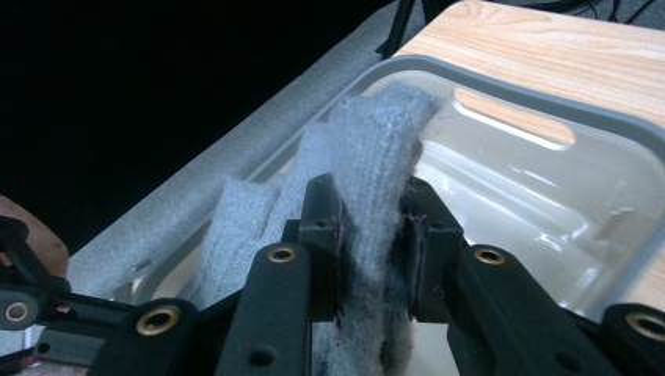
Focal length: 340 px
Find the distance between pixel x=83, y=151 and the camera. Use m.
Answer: 0.809 m
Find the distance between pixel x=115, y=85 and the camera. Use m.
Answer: 0.767 m
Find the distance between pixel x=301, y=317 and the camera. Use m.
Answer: 0.053 m
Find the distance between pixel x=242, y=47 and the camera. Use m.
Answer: 0.904 m
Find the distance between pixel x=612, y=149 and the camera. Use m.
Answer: 0.177 m
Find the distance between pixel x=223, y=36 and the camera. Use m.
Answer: 0.855 m
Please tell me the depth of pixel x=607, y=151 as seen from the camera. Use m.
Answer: 0.180 m
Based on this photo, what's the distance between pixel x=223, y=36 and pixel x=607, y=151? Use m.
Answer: 0.873 m
